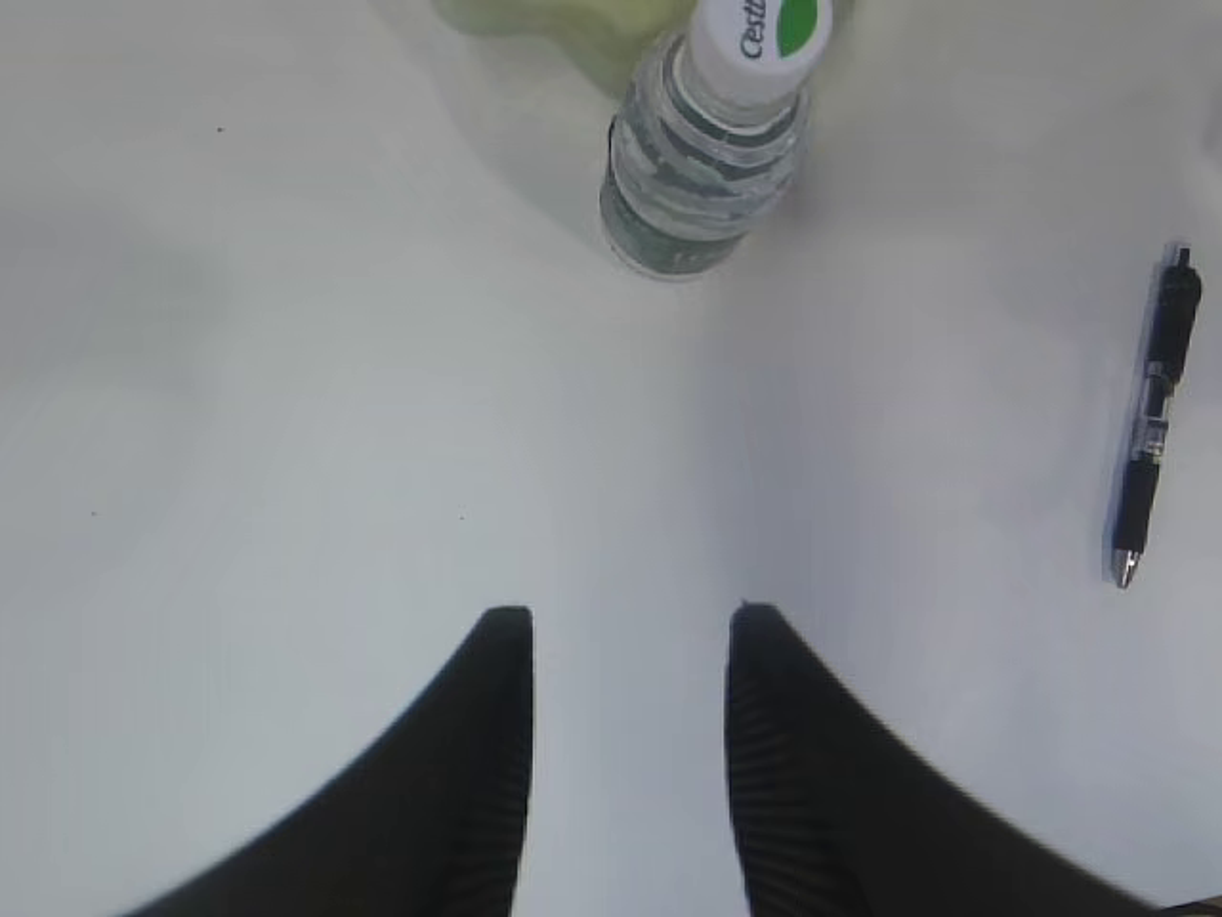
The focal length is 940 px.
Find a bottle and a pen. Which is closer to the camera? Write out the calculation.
Bottle: pixel (707, 142), depth ≈ 26.1 cm
Pen: pixel (1177, 304), depth ≈ 40.4 cm
Comparison: 26.1 < 40.4
Closer to the camera: bottle
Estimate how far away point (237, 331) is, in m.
0.39
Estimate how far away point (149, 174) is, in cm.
38.6
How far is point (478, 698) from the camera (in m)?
0.09
